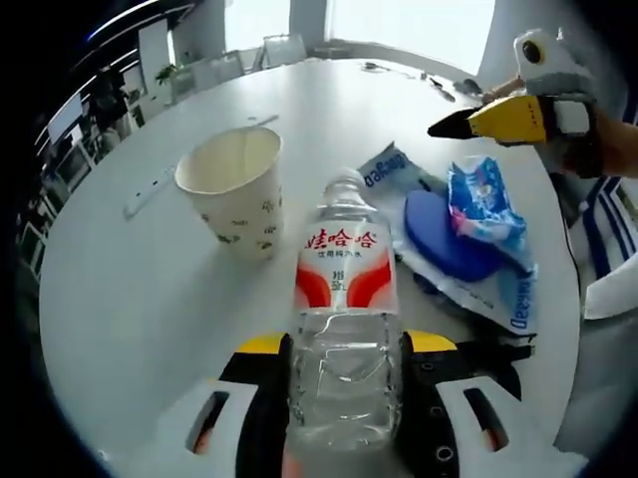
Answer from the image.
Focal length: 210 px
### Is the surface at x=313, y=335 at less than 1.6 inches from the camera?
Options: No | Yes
No

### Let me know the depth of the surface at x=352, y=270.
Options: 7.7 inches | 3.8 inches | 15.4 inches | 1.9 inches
3.8 inches

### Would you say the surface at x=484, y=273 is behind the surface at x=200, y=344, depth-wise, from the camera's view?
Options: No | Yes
Yes

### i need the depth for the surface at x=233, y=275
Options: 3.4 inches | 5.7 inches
5.7 inches

